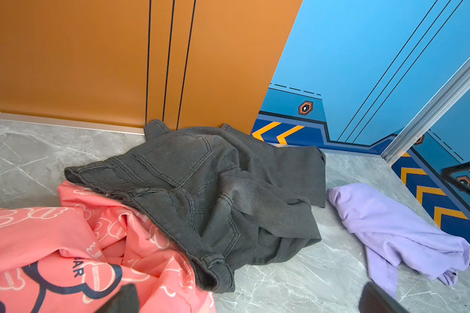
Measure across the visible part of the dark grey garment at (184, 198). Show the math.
Real span ~ 43.8 cm
Edges: (65, 168), (319, 233)
Span in the image = sqrt((319 - 65)**2 + (233 - 168)**2) = 262 px
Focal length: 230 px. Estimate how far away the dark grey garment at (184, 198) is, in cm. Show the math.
Depth = focal length * real span / span in the image = 230 * 43.8 / 262 = 38.5 cm
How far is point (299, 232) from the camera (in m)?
0.426
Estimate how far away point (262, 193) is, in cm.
44.3
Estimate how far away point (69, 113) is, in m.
0.493
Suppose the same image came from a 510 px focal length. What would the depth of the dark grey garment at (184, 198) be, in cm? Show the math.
Depth = focal length * real span / span in the image = 510 * 43.8 / 262 = 85.3 cm
